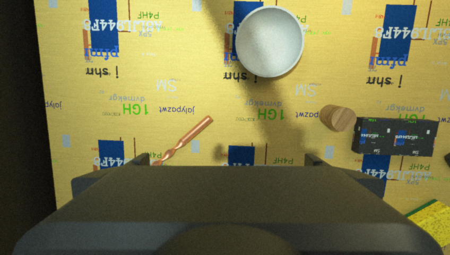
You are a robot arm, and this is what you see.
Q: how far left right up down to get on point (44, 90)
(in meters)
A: Translate 0.301 m to the left and 0.050 m up.
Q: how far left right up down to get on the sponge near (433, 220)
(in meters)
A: Translate 0.329 m to the right and 0.155 m down.
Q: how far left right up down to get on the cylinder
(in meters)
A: Translate 0.155 m to the right and 0.012 m up.
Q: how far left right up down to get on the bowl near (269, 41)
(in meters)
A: Translate 0.065 m to the right and 0.123 m up.
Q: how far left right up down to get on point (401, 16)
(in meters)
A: Translate 0.257 m to the right and 0.156 m up.
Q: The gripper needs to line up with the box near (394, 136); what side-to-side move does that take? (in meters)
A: Best guess: 0.254 m to the right.
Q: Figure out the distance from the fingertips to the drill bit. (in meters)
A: The gap is 0.223 m.
